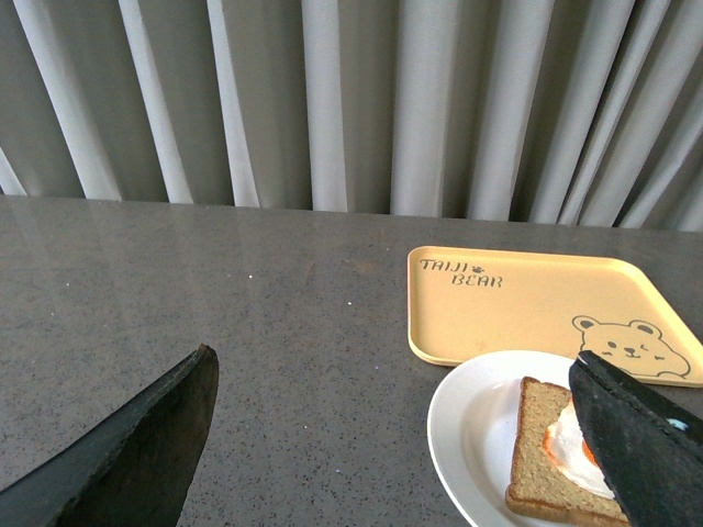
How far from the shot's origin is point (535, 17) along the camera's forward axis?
527mm

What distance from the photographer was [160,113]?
0.65 meters

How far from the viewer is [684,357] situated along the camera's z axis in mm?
447

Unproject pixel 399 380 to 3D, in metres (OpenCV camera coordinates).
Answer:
(0.046, 0.105, 0.417)

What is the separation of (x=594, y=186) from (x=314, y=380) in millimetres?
535

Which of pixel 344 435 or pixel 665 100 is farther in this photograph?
pixel 665 100

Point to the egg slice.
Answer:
(573, 448)

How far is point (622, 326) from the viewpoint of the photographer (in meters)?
0.49

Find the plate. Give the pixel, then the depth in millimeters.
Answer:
[467,440], 347 millimeters

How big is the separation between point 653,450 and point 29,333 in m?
0.57

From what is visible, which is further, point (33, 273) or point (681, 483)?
point (33, 273)

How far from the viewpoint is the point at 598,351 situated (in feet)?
1.48

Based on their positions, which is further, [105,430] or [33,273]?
[33,273]

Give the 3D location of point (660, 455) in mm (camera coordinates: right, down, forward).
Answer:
(53, 32, 74)

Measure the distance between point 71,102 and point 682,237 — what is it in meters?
0.96

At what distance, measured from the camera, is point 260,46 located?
597 mm

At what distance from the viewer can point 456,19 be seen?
546mm

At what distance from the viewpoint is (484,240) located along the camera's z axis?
658 mm

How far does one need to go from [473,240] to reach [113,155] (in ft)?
1.98
